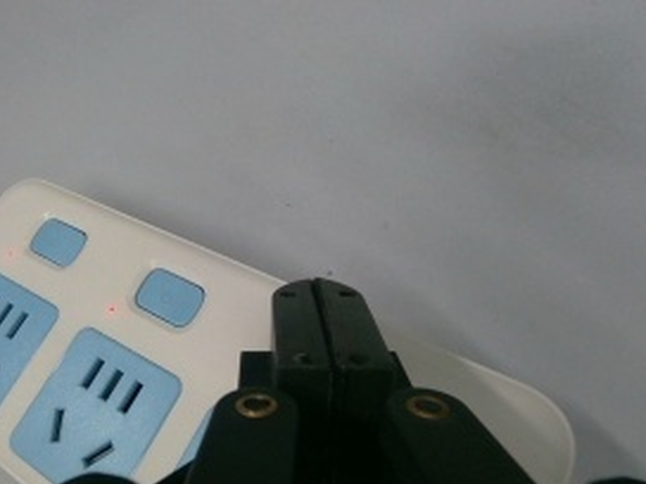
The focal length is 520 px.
- If every pixel's x were replaced by width minus x, which side would the blue button at <167, 297> land on, left or right?
= right
- Does a rightward nudge carry the blue button at <167, 297> toward the centre or away from the centre of the image?
= toward the centre
- Which way, left or right, is the correct direction to pan the camera to centre the power strip at <84, 323>?
= left
